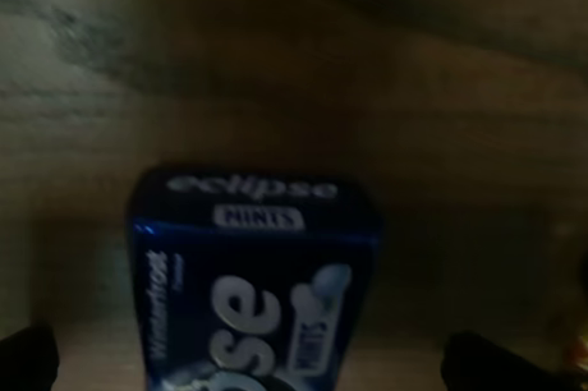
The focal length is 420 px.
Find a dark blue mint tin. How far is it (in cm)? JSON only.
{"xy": [255, 313], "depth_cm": 6.7}
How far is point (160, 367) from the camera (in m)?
0.07
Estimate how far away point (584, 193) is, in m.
0.09
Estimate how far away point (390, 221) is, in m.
0.09
